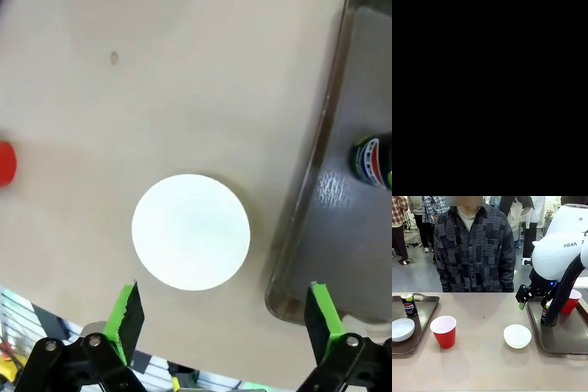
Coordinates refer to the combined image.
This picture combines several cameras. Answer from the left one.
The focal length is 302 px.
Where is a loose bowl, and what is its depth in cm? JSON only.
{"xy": [192, 233], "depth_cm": 27.4}
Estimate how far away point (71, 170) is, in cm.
33.2
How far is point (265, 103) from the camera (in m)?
0.294
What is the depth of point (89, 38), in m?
0.300
